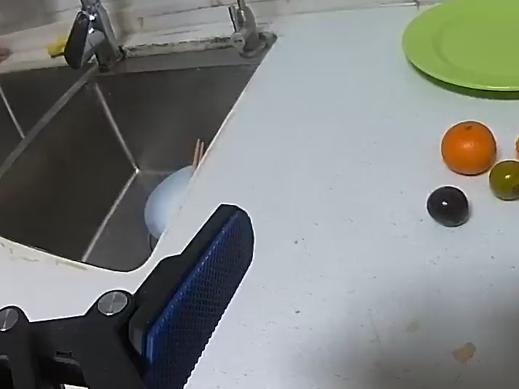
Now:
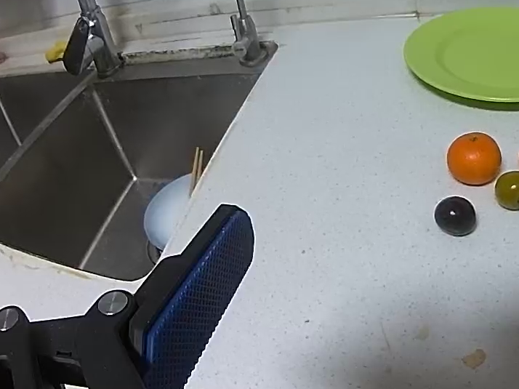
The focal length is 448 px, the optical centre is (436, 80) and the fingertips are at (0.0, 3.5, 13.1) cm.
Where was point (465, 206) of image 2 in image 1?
[458, 196]
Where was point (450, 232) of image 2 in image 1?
[442, 222]
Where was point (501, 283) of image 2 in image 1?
[493, 275]
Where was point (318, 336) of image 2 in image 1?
[307, 327]
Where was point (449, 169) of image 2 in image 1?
[443, 158]
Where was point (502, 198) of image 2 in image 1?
[496, 188]
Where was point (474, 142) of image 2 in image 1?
[469, 131]
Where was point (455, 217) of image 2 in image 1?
[447, 207]
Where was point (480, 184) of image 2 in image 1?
[474, 173]
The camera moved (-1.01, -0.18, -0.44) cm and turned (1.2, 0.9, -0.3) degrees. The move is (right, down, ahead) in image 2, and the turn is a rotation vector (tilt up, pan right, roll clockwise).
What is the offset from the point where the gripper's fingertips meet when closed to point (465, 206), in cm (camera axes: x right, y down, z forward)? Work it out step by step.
In image 1: (458, 196)
Lens distortion: small
With the camera's turn undone = (458, 196) rotated by (-1.2, -0.9, 0.3) degrees = (450, 206)
Disparity in x = 450 - 465 = -15 px
Pixels from centre = 450 - 436 = 14 px
Depth = (focal length * move right - pixels from centre * move ahead) / disparity = (448 * (-1.01) - 14 * (-0.44)) / (-15) = (-452.48 - (-6.16)) / (-15) = -446.32 / (-15) = 29.8 cm
Right of the camera ≈ 2.0 cm
Down from the camera ≈ 8.6 cm
From the fingertips = (right, down, depth) - fingertips = (2.0, 8.6, 29.8) - (0.0, 3.5, 13.1) = (2.0, 5.1, 16.7) cm
Between the fingers? no
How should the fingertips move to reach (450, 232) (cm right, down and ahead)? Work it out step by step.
In image 1: (442, 222)
Lens distortion: small
With the camera's turn undone = (442, 222) rotated by (-1.2, -0.9, 0.3) degrees = (434, 232)
Disparity in x = 434 - 450 = -16 px
Pixels from centre = 434 - 436 = -2 px
Depth = (focal length * move right - pixels from centre * move ahead) / disparity = (448 * (-1.01) - (-2) * (-0.44)) / (-16) = (-452.48 - 0.88) / (-16) = -453.36 / (-16) = 28.3 cm
Right of the camera ≈ 0.9 cm
Down from the camera ≈ 10.0 cm
From the fingertips = (right, down, depth) - fingertips = (0.9, 10.0, 28.3) - (0.0, 3.5, 13.1) = (0.9, 6.5, 15.2) cm
Between the fingers? no
